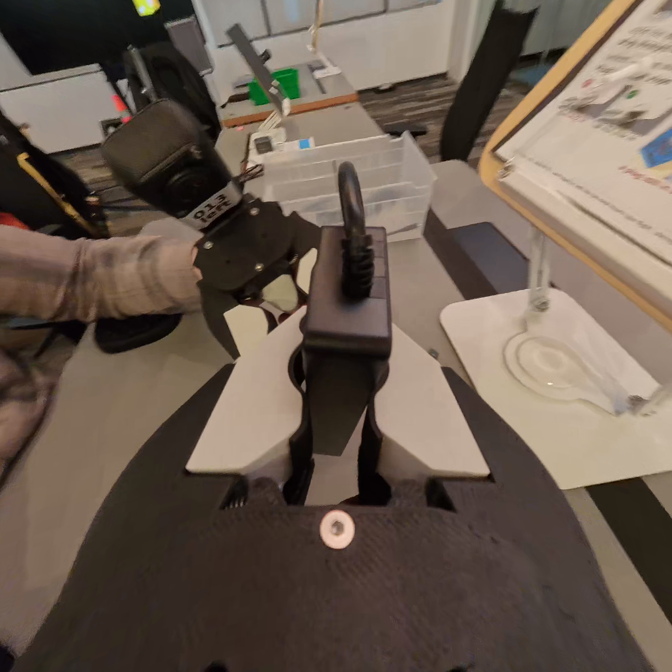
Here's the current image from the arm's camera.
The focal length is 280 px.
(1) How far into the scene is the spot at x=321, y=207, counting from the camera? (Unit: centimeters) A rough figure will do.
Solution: 43 cm, roughly.
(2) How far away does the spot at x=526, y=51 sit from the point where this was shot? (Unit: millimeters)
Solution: Approximately 3835 mm.
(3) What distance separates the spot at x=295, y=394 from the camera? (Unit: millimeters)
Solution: It's 82 mm away.
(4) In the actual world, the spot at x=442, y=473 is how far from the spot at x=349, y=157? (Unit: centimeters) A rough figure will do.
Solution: My estimate is 63 cm.
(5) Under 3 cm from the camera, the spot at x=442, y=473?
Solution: no
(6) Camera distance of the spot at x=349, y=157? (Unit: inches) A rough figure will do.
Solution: 22 in from the camera.
